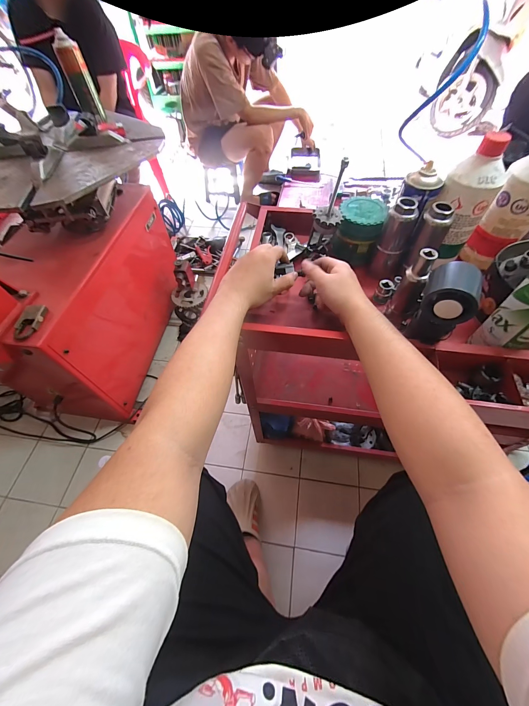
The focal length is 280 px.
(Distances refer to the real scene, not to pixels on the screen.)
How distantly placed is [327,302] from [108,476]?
0.363 metres

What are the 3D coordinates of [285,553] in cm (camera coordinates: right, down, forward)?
(6.8, 63.0, 89.5)

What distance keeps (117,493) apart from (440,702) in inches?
17.08

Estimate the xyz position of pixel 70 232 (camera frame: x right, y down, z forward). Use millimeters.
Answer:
(-694, -433, 1018)

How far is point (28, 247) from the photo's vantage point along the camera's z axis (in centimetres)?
105.4

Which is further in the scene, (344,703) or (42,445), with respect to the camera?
(42,445)

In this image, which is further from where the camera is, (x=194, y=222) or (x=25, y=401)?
(x=194, y=222)

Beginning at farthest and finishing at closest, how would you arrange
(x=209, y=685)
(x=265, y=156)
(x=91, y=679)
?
(x=265, y=156) → (x=209, y=685) → (x=91, y=679)

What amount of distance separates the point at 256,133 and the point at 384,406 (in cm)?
175.8

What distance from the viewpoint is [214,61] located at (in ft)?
4.590

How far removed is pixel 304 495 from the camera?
38.57 inches

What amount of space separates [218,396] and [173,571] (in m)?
0.150

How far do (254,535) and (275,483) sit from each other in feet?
0.620

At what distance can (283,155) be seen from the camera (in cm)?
208.8

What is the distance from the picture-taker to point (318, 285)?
0.450 m

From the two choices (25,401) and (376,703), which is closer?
(376,703)

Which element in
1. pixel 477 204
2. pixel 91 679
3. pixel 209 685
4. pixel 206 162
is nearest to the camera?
pixel 91 679

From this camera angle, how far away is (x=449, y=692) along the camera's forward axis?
1.044 feet

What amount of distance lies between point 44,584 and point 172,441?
0.349ft

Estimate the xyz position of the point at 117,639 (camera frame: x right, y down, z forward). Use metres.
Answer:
(-0.080, 0.155, 0.154)

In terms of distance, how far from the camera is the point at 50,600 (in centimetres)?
15.0

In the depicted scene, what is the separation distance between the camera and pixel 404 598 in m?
0.387

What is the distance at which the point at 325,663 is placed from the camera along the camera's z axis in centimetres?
30.4
